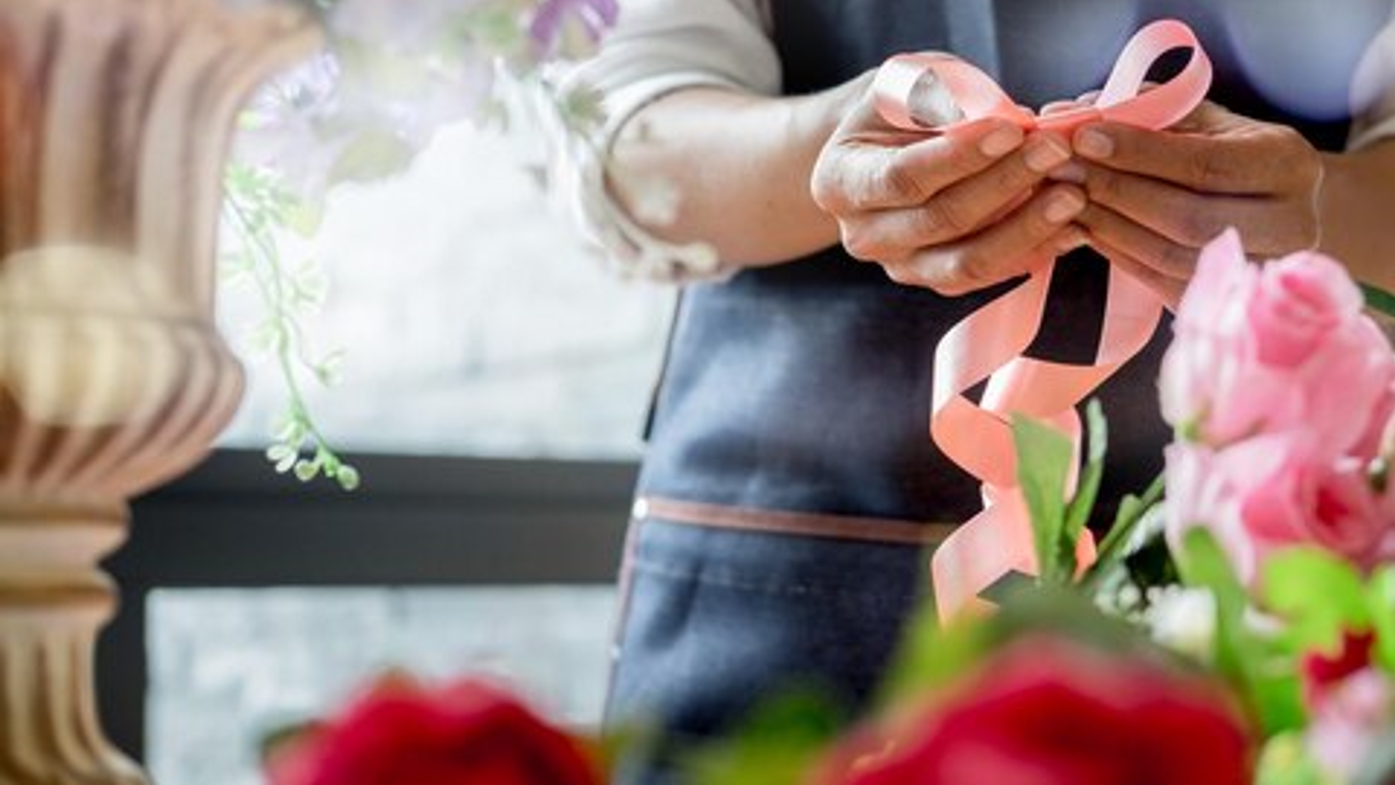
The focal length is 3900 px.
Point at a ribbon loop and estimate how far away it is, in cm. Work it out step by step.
Location: (1024, 306)
Edges: (966, 609), (1146, 27)
Apparent size = √((1146 − 966)² + (609 − 27)²) = 609 px
Real size ≈ 27.4 cm
Depth = focal length × real size ÷ apparent size = 3900 × 27.4 ÷ 609 = 175.5 cm
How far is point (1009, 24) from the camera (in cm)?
225.6
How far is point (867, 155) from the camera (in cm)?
192.6
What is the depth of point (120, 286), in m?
1.40
